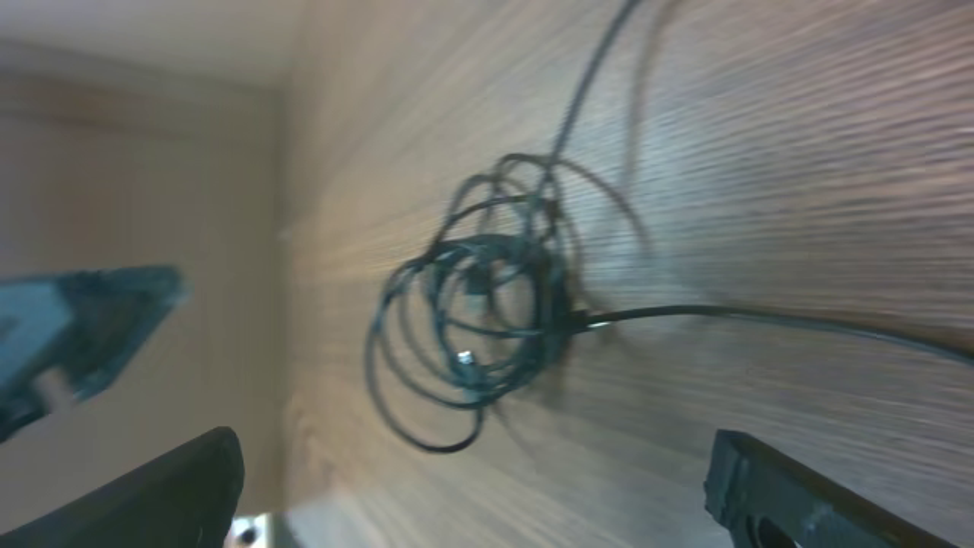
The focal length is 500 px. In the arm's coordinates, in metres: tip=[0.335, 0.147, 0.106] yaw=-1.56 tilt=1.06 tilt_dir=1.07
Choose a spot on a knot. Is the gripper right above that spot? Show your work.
Knot: at (480, 311)
Spot straight below the gripper: (788, 386)
Error right in the image ≈ -0.186 m
Error up in the image ≈ 0.014 m
Image right, in the arm's axes = (cos(yaw), sin(yaw)) = (cos(-1.56), sin(-1.56)) = (0.011, -1.000)
Image up, in the arm's axes = (-sin(yaw), cos(yaw)) = (1.000, 0.011)
Move = error right × image right + error up × image up = -0.186 × (0.011, -1.000) + 0.014 × (1.000, 0.011) = (0.012, 0.186) m
New position = tip + move = (0.335, 0.147) + (0.012, 0.186) = (0.347, 0.333) m
Distance to move = √(0.012² + 0.186²) = 0.186 m
Lined up (within 0.02 m)? 0.186 ≥ 0.02, so no
